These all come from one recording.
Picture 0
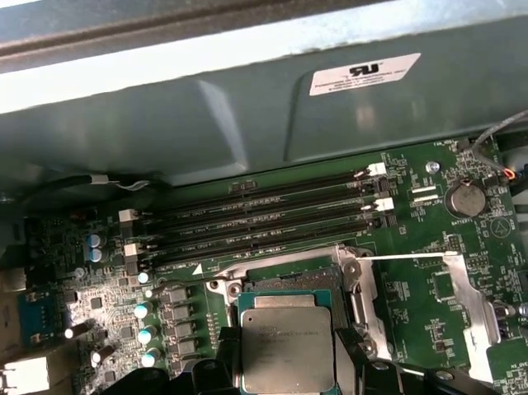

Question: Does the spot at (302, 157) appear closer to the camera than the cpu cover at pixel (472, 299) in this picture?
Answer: no

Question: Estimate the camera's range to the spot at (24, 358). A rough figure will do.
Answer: about 0.17 m

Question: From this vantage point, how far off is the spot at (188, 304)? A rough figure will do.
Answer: about 0.20 m

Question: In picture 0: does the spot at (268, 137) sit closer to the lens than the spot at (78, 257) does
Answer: yes

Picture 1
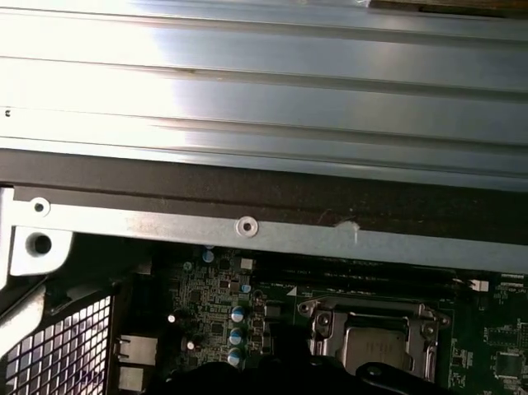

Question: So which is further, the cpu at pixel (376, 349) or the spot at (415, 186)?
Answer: the cpu at pixel (376, 349)

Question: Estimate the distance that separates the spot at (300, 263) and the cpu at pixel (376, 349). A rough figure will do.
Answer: about 0.07 m

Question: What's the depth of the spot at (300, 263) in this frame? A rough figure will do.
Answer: about 0.22 m

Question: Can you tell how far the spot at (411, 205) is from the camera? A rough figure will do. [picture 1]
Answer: about 0.07 m

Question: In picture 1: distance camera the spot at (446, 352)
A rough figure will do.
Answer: about 0.22 m

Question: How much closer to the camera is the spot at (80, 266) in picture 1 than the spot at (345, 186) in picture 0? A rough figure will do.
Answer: 0.09 m

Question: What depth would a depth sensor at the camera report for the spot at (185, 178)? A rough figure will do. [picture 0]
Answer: about 0.20 m

